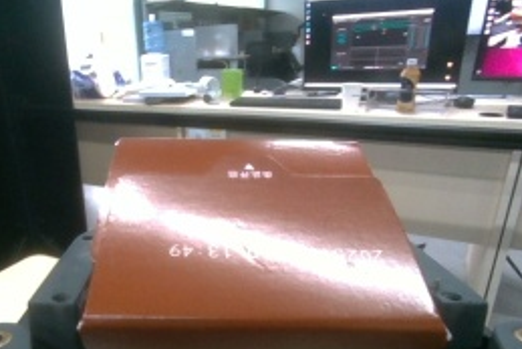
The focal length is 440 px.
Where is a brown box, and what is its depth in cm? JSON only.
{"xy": [254, 257], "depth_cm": 7.6}
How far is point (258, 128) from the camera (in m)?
1.168
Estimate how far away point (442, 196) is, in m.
1.473
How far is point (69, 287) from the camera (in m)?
0.076
